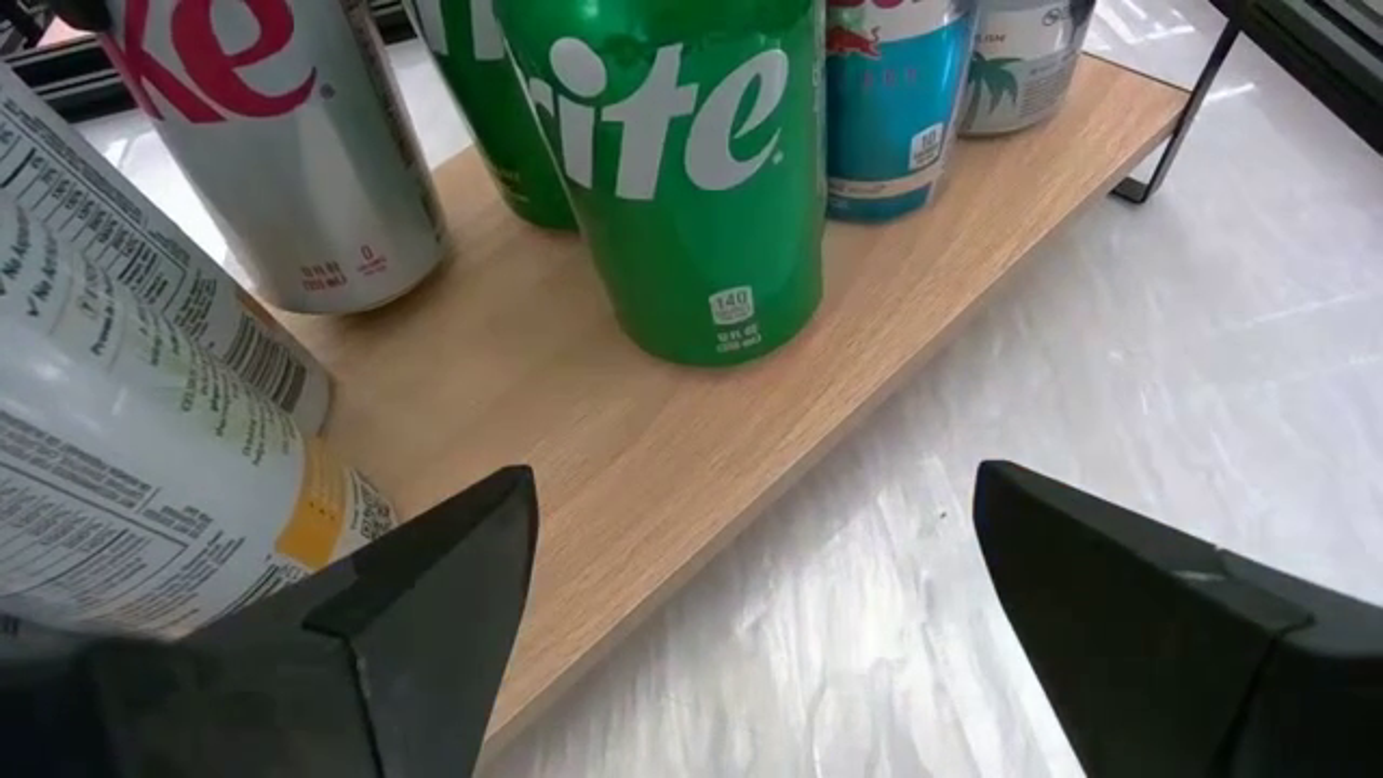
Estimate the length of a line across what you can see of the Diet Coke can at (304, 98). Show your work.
Actual span ≈ 6.0 cm
Opposite edges: (191, 178), (381, 46)
Apparent span = sqrt((381 - 191)^2 + (178 - 46)^2) = 231 px
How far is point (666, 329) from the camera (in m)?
0.188
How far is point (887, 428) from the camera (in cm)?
24.5
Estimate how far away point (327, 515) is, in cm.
15.8
